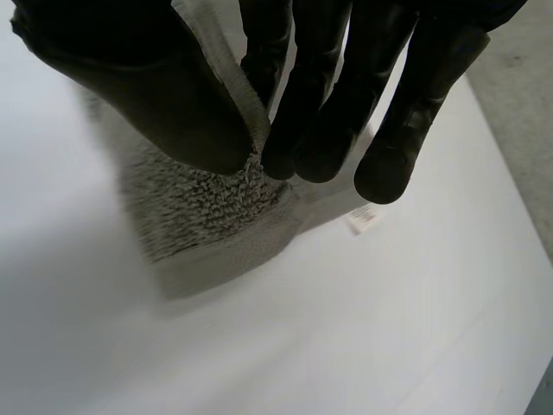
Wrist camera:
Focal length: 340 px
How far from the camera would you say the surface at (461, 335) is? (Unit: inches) 15.3 inches.
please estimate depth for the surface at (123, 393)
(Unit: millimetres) 192 millimetres.
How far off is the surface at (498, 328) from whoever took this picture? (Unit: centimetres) 43.7 centimetres.
